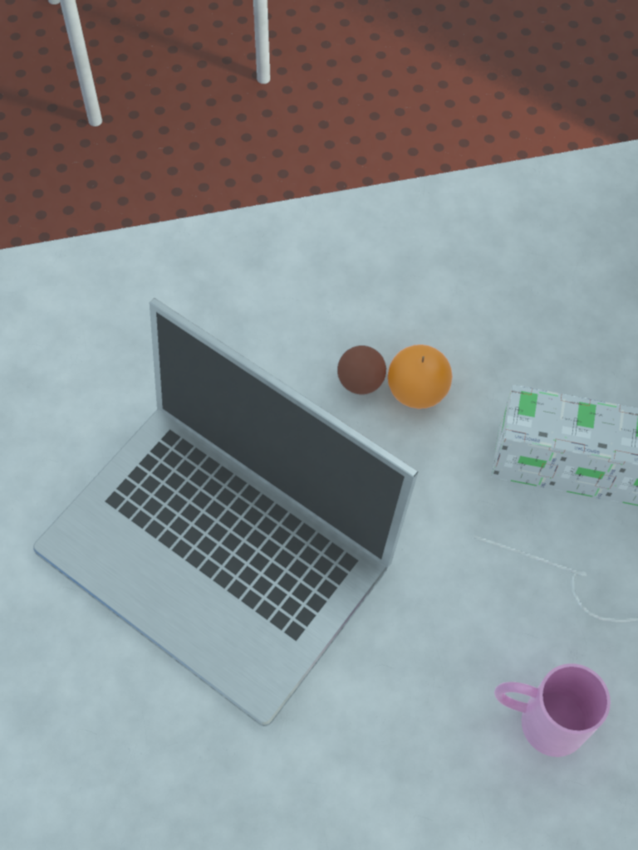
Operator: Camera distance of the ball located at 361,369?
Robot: 1.32 m.
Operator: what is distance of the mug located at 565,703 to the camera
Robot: 1.20 m.
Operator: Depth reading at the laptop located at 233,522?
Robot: 1.28 m.
